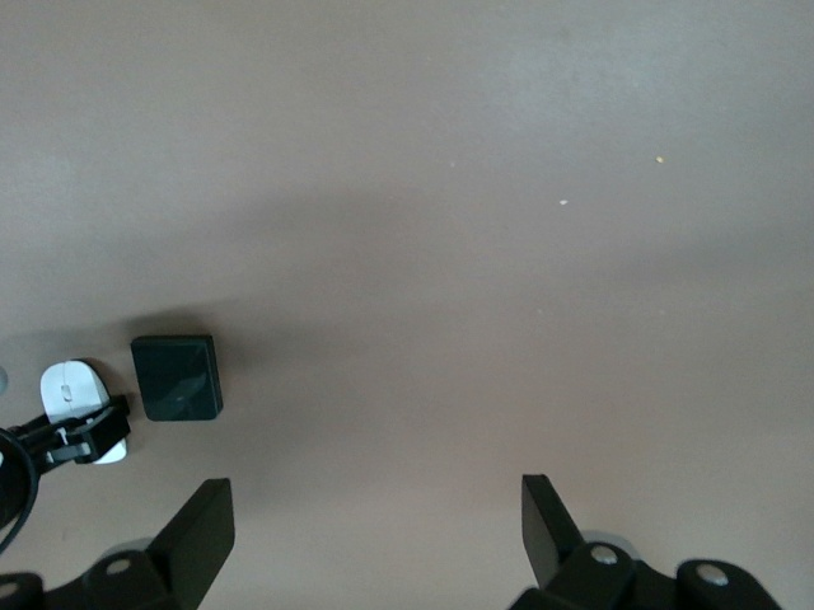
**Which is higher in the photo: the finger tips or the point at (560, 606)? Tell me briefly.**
In the photo, the finger tips appear higher than the point at (560, 606).

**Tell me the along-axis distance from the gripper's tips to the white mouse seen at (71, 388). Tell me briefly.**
Something like 294 mm.

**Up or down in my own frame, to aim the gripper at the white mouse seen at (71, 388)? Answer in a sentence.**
Go down.

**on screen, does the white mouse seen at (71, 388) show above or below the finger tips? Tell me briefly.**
In the photo, the white mouse seen at (71, 388) is above the finger tips.

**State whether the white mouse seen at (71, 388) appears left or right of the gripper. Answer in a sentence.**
The answer is left.

